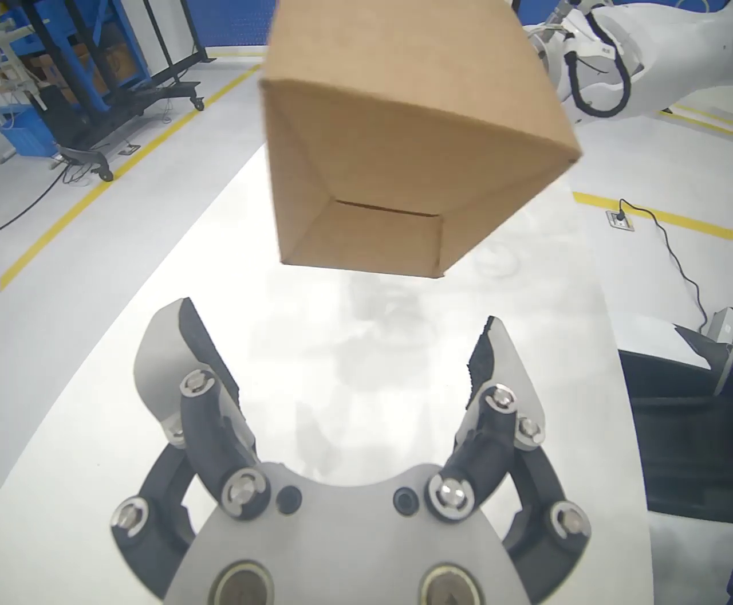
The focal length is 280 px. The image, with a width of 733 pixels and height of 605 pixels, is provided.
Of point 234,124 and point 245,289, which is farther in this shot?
point 234,124

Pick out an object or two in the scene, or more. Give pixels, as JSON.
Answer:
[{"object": "carton", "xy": [413, 142]}]

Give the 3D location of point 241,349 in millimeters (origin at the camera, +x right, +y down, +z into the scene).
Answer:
(-120, 47, 303)

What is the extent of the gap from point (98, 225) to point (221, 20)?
2640 mm

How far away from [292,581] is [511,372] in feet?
0.28

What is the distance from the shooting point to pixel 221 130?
6.158 ft

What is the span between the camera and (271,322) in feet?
1.06

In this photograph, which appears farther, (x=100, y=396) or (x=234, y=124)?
(x=234, y=124)

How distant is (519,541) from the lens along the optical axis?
6.4 cm

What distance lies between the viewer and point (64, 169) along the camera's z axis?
165.1 cm

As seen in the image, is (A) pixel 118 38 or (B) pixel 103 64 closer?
(B) pixel 103 64

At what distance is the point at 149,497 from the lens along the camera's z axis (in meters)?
0.07

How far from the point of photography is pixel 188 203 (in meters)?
1.43

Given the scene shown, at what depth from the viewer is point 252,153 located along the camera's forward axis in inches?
66.40

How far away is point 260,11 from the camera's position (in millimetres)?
2345

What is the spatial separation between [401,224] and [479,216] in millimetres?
25

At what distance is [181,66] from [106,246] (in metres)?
2.53

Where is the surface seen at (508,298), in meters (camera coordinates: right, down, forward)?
(0.205, -0.012, 0.350)
